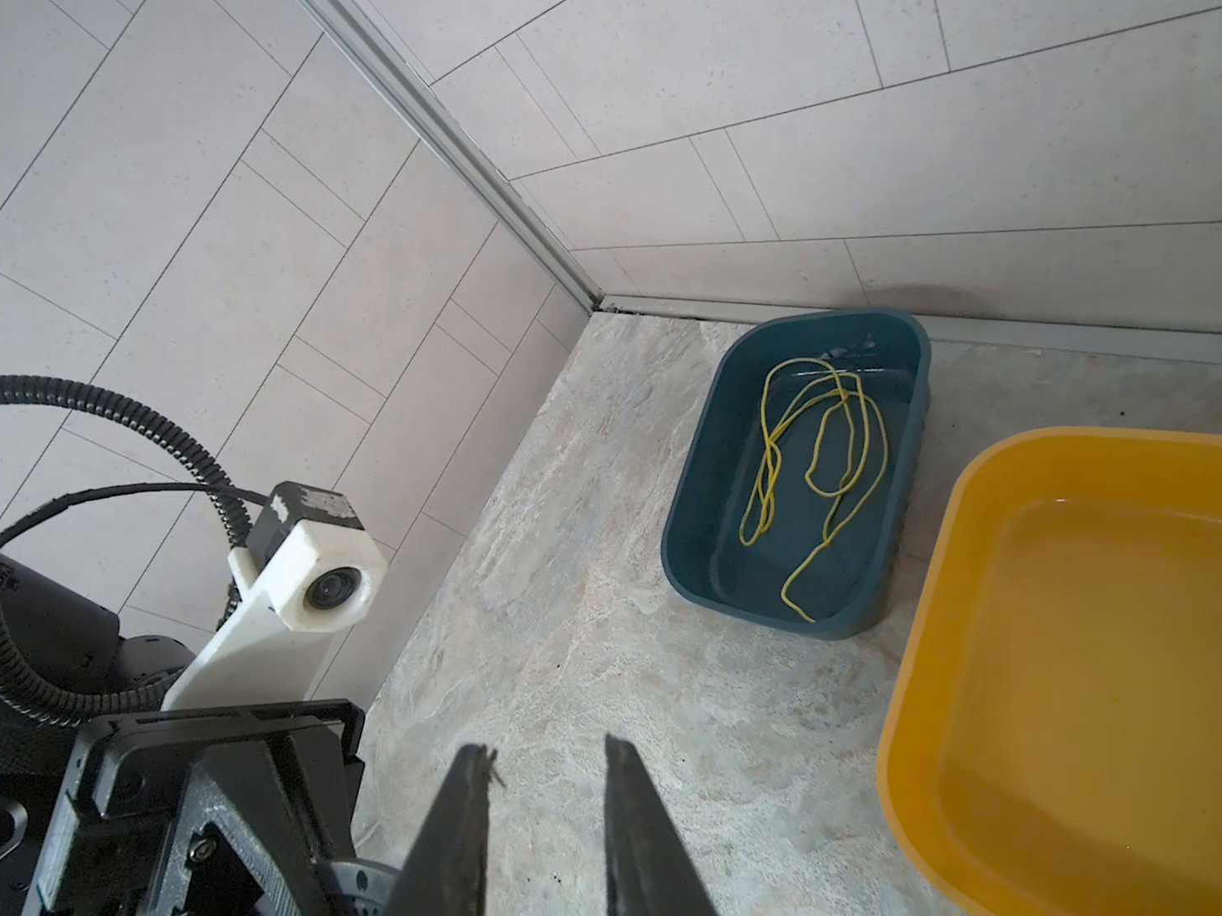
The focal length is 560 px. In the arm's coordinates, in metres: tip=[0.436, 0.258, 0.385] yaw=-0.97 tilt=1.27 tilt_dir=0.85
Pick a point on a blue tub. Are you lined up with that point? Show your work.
Blue tub: at (727, 575)
Where the gripper would land, going straight down: (953, 910)
Offset right in the picture: about -0.077 m
Offset up in the picture: about 0.218 m
Picture right, in the arm's axes = (cos(yaw), sin(yaw)) = (cos(-0.97), sin(-0.97)) = (0.565, -0.825)
Picture up, in the arm's axes = (-sin(yaw), cos(yaw)) = (0.825, 0.565)
Move = offset right * picture right + offset up * picture up = -0.077 * (0.565, -0.825) + 0.218 * (0.825, 0.565) = (0.136, 0.187) m
New position = tip + move = (0.436, 0.258) + (0.136, 0.187) = (0.572, 0.445) m
Length of the move = sqrt(0.136^2 + 0.187^2) = 0.231 m
Lined up (within 0.02 m)? 0.231 >= 0.02, so no
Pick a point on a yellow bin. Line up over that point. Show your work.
Yellow bin: at (1125, 752)
Where the gripper would land, going straight down: (953, 910)
Offset right in the picture: about 0.106 m
Offset up in the picture: about 0.057 m
Picture right, in the arm's axes = (cos(yaw), sin(yaw)) = (cos(-0.97), sin(-0.97)) = (0.565, -0.825)
Picture up, in the arm's axes = (-sin(yaw), cos(yaw)) = (0.825, 0.565)
Move = offset right * picture right + offset up * picture up = 0.106 * (0.565, -0.825) + 0.057 * (0.825, 0.565) = (0.107, -0.055) m
New position = tip + move = (0.436, 0.258) + (0.107, -0.055) = (0.543, 0.203) m
Length of the move = sqrt(0.107^2 + (-0.055)^2) = 0.120 m
Lined up before the move (within 0.02 m)? 0.120 >= 0.02, so no
